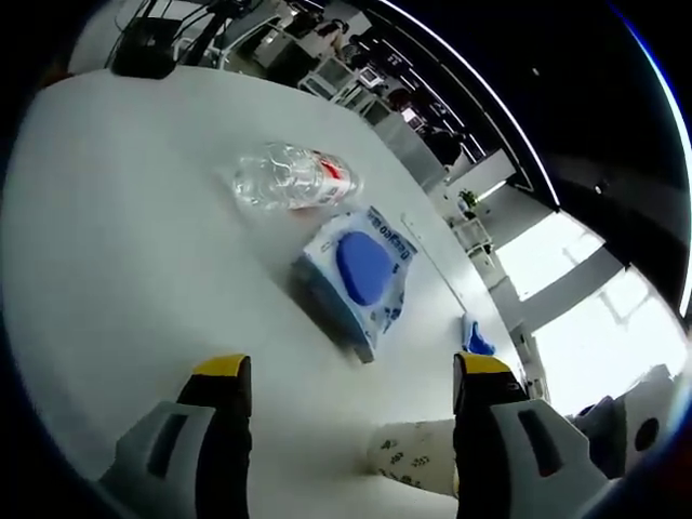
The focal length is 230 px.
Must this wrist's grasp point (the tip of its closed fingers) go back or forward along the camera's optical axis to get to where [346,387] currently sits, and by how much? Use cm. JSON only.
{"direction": "forward", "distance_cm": 3.6}

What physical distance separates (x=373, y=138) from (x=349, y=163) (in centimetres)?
45.7

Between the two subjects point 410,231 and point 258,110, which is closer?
point 258,110

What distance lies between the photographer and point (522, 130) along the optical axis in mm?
2556

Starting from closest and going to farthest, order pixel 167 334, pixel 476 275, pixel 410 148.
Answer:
pixel 167 334, pixel 476 275, pixel 410 148

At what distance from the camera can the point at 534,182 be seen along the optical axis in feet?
12.484

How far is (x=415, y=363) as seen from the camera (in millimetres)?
246

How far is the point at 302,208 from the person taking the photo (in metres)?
0.241

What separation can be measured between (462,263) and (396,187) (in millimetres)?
411

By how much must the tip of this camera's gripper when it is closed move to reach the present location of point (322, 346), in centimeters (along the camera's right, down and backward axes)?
(-2.1, 1.9, -4.3)

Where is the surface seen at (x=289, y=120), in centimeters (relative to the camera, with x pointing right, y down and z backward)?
(-11.1, -24.0, -33.8)

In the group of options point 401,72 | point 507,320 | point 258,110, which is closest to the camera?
point 258,110

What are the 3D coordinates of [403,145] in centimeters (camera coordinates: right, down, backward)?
(25.2, -55.2, -101.2)

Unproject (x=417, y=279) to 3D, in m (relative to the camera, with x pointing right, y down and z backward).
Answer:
(0.111, 0.038, -0.377)

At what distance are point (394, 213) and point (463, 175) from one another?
17.249 feet

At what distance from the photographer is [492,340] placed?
62.6cm

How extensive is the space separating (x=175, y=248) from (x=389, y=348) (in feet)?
0.707

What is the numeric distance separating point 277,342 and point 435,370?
228 mm

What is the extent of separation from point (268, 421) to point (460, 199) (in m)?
3.785

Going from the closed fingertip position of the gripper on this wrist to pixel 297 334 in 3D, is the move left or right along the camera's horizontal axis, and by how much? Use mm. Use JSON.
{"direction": "left", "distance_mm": 38}

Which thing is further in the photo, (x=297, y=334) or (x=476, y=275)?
(x=476, y=275)

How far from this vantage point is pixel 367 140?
0.698 metres

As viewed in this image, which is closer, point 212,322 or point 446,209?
point 212,322

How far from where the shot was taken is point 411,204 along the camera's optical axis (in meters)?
0.622

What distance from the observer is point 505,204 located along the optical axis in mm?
4716

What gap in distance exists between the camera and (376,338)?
199 mm

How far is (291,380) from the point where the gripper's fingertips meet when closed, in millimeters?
50
